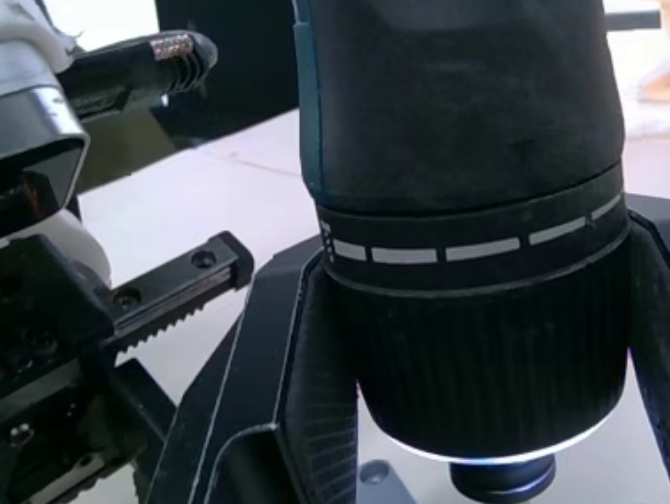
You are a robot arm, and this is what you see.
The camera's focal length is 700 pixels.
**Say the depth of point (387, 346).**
0.079 m

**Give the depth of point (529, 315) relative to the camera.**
0.072 m

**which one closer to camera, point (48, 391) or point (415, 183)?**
point (415, 183)

